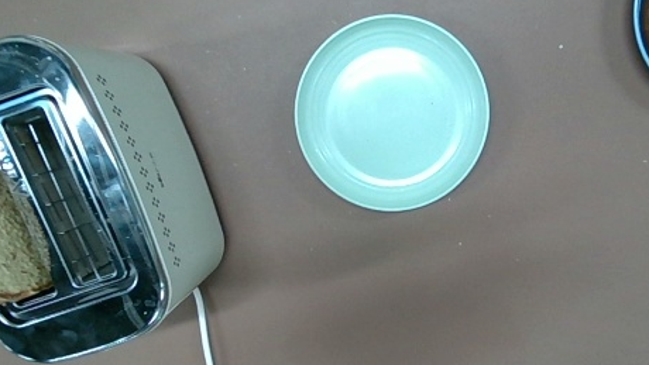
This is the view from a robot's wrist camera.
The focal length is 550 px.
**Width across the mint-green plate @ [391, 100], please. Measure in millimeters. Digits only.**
199

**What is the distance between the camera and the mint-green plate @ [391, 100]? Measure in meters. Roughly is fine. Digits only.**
0.58

